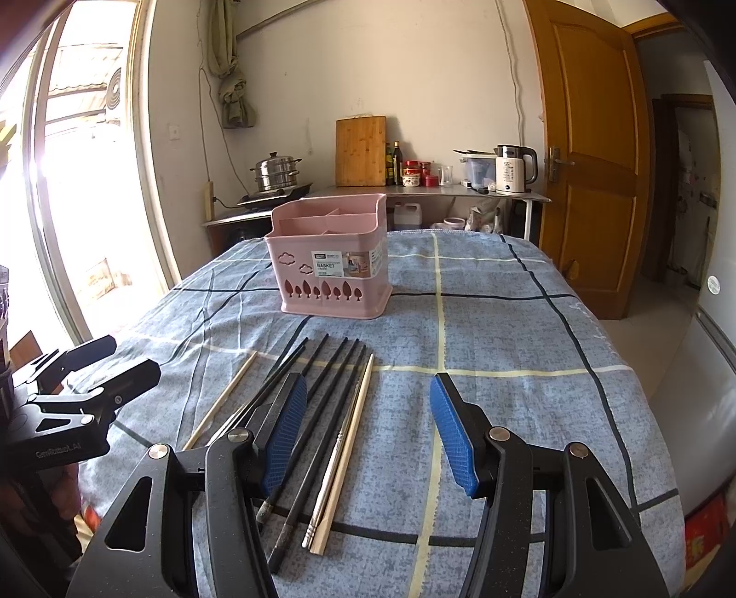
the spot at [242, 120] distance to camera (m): 1.4
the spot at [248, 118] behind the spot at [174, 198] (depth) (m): 0.3
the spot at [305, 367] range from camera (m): 0.3
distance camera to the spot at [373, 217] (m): 0.3
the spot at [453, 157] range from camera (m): 1.4
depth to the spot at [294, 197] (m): 1.4
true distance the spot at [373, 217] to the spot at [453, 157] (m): 1.5
